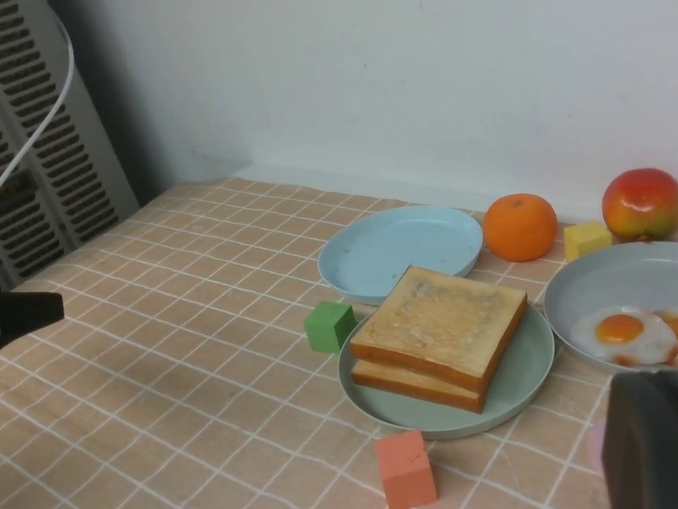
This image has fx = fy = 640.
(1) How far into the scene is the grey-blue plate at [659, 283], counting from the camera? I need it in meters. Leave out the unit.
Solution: 0.568
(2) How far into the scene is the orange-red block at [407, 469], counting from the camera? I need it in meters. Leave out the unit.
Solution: 0.436
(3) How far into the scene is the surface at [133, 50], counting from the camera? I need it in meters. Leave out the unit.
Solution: 1.041
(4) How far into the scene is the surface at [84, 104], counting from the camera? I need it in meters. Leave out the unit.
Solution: 1.147
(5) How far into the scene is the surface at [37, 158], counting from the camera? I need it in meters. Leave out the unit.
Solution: 1.109
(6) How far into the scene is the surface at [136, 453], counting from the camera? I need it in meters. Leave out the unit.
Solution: 0.560
